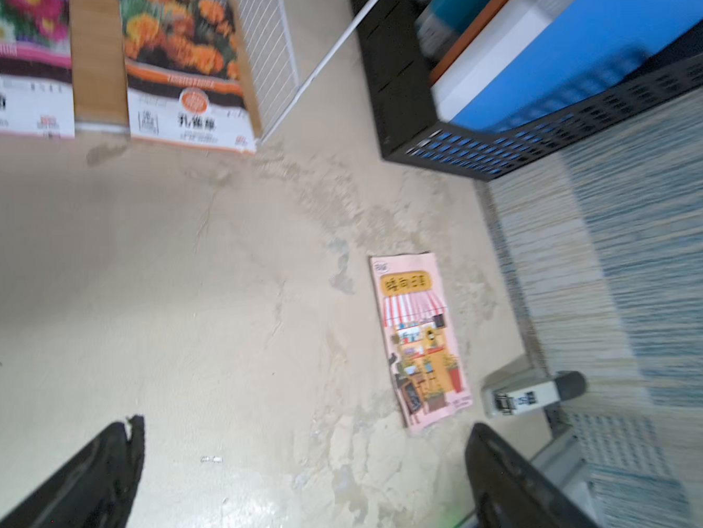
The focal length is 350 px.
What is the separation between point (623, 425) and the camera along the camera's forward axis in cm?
55.3

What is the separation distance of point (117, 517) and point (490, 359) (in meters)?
0.485

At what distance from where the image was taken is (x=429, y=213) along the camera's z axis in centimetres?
49.3

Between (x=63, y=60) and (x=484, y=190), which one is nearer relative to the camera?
(x=63, y=60)

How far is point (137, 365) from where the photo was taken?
0.231 metres

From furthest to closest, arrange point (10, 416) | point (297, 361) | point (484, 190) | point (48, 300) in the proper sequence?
1. point (484, 190)
2. point (297, 361)
3. point (48, 300)
4. point (10, 416)

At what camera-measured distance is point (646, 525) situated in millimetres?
548

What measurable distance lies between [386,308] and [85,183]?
29.9cm

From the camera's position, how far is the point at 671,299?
1.648 ft

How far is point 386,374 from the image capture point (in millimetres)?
376

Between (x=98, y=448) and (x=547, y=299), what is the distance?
2.117 ft

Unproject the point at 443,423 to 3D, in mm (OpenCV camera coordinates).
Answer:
(97, 162, 415)

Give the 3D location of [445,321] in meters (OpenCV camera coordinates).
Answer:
(0.111, 0.063, 0.455)

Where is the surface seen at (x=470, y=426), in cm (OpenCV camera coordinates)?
(13.3, 17.3, 44.2)

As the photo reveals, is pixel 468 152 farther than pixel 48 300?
Yes

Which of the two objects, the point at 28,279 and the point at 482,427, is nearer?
the point at 482,427

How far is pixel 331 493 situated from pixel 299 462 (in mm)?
41

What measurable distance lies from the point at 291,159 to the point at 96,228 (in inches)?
7.61

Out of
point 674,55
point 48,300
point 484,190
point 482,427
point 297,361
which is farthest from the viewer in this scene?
point 484,190

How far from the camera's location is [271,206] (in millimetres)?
330

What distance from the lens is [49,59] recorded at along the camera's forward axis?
0.217 m

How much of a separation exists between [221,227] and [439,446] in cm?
31.3

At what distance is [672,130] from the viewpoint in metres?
0.483
